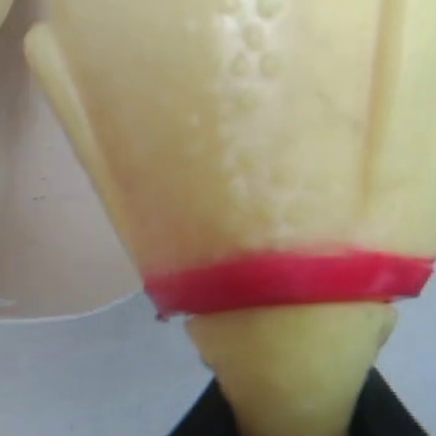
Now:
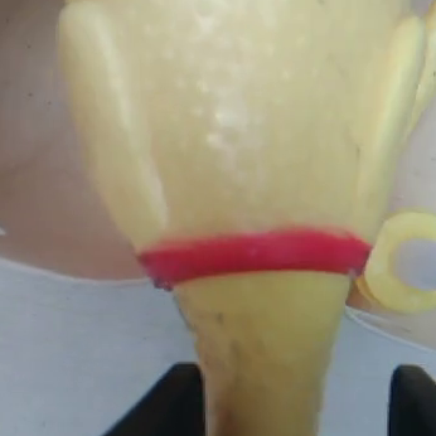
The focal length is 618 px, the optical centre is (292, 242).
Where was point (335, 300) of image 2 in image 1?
moved
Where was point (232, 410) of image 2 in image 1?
moved
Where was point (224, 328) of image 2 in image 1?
moved
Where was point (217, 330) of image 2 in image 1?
moved
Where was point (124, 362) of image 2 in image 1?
[118, 363]
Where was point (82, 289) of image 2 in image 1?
[65, 319]
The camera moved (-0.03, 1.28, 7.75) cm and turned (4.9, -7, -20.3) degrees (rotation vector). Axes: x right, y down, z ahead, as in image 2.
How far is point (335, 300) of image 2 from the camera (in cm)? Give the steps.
In image 1: it moved, so can't triangulate
Depth: about 13.0 cm
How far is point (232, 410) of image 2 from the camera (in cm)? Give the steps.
In image 1: it moved, so can't triangulate
Depth: about 12.6 cm
